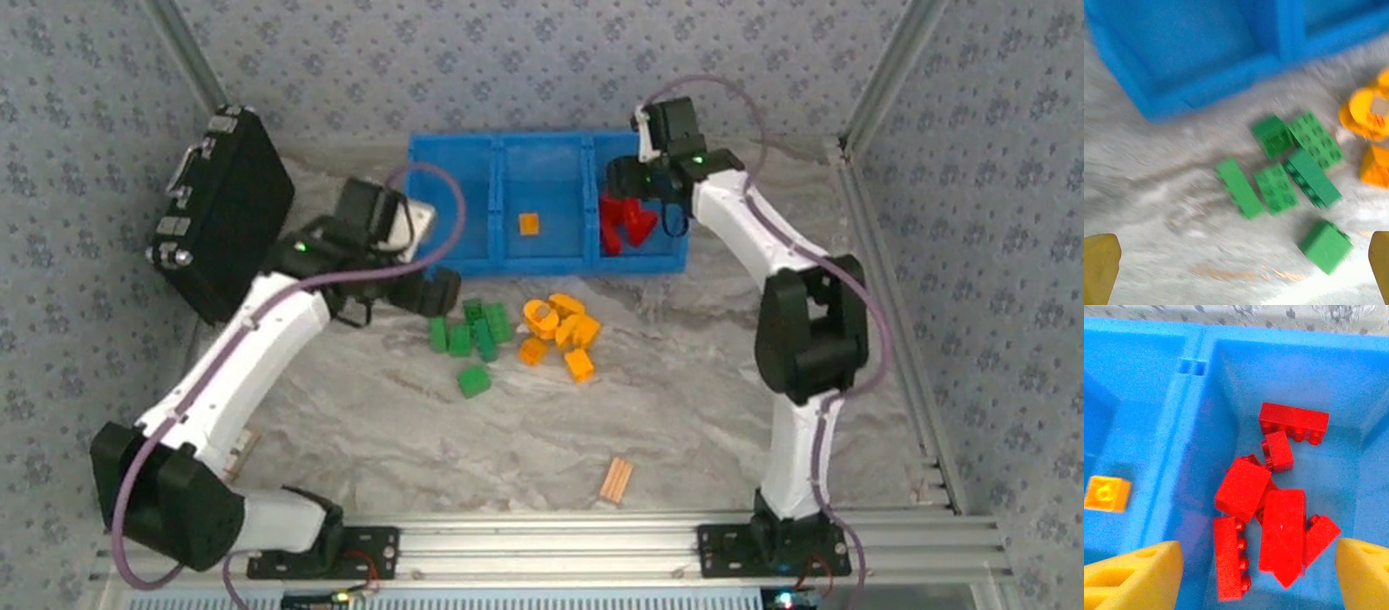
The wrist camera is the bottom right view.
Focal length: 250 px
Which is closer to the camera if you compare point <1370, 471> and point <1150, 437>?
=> Point <1370, 471>, by the look of it.
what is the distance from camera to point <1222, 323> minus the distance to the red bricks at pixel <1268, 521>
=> It's 0.137 m farther away.
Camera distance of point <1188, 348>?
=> Approximately 0.174 m.
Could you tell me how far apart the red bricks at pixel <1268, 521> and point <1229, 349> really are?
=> My estimate is 0.131 m.
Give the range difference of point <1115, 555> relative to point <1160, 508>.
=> 0.109 m farther.
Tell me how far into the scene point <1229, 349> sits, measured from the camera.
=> Close to 0.179 m.
